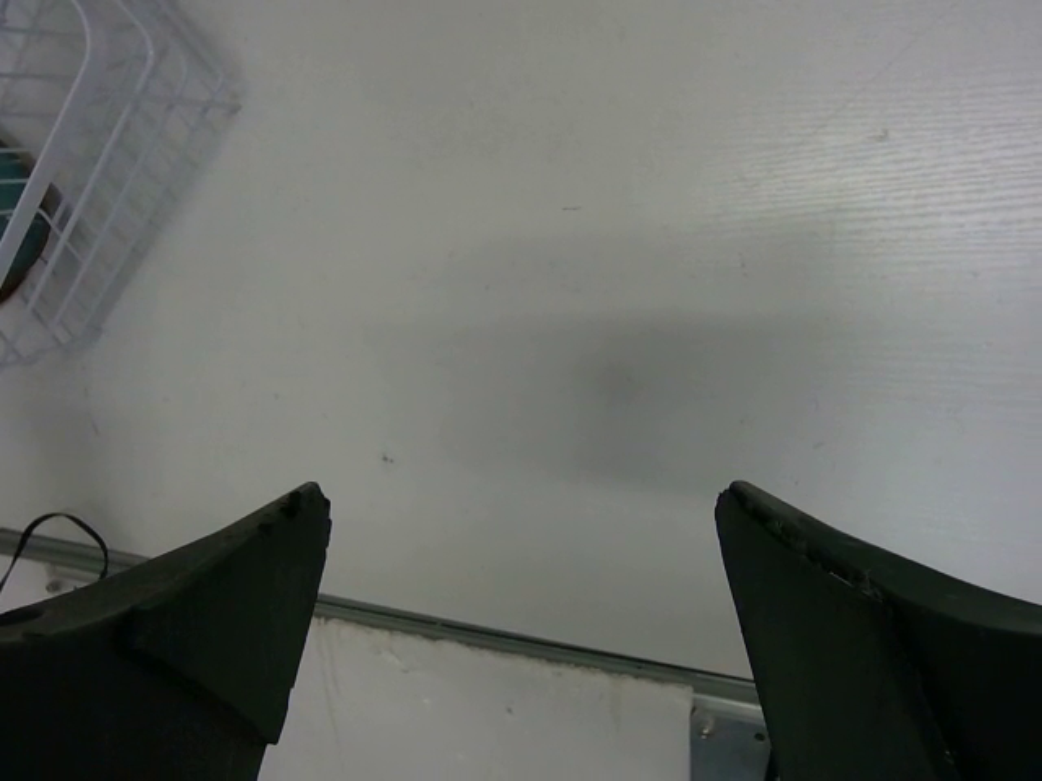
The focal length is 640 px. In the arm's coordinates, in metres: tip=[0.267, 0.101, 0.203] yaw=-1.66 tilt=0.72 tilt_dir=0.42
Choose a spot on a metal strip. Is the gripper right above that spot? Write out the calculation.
Metal strip: pixel (725, 695)
Where the gripper would land: (679, 352)
Offset right in the picture ≈ 0.036 m
Offset up in the picture ≈ -0.204 m
Picture right, in the arm's axes = (cos(yaw), sin(yaw)) = (cos(-1.66), sin(-1.66)) = (-0.089, -0.996)
Picture up, in the arm's axes = (-sin(yaw), cos(yaw)) = (0.996, -0.089)
Move = offset right × picture right + offset up × picture up = 0.036 × (-0.089, -0.996) + (-0.204) × (0.996, -0.089) = (-0.206, -0.018) m
Goal = tip + move = (0.267, 0.101) + (-0.206, -0.018) = (0.061, 0.083) m
Length of the move = √((-0.206)² + (-0.018)²) = 0.207 m
Lined up (within 0.02 m)? 0.207 ≥ 0.02, so no
